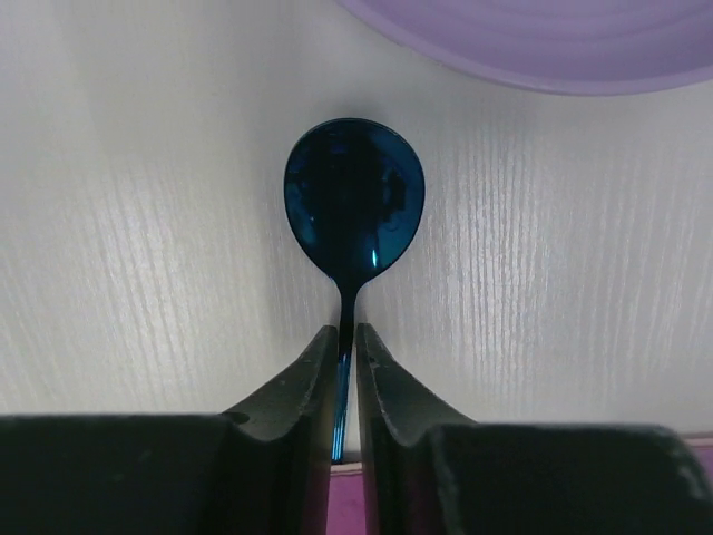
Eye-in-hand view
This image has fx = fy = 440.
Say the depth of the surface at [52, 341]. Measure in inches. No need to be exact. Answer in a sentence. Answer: From the viewpoint of this photo, the surface at [52, 341] is 6 in away.
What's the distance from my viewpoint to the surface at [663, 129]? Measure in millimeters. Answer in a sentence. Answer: Looking through the camera, the surface at [663, 129] is about 127 mm away.
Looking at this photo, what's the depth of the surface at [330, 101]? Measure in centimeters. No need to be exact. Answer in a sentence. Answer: From the lens, the surface at [330, 101] is about 12 cm away.
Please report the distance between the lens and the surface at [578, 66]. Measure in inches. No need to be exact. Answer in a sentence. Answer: In this image, the depth of the surface at [578, 66] is roughly 4 in.
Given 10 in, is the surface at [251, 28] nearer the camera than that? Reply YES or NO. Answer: YES
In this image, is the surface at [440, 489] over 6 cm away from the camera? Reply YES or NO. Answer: NO
